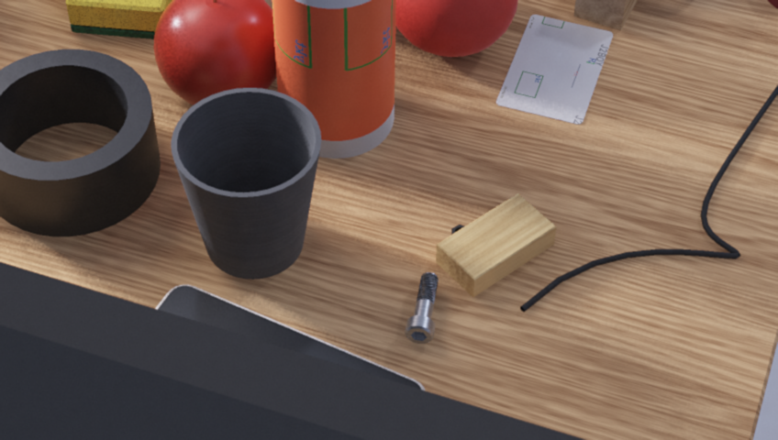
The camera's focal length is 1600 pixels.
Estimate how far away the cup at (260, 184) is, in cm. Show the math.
Real size ≈ 10.3 cm
Edge pixels: (228, 90), (288, 268)
Size in the image = √((288 − 228)² + (268 − 90)²) = 188 px
Distance from the camera = focal length × real size / size in the image = 1600 × 10.3 / 188 = 87.7 cm
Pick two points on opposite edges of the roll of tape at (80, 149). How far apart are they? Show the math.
Real size ≈ 11.2 cm
Edge pixels: (80, 49), (80, 235)
Size in the image = 235 − 49 = 186 px
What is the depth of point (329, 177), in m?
0.93
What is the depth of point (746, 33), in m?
1.02
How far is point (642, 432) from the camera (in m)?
0.82
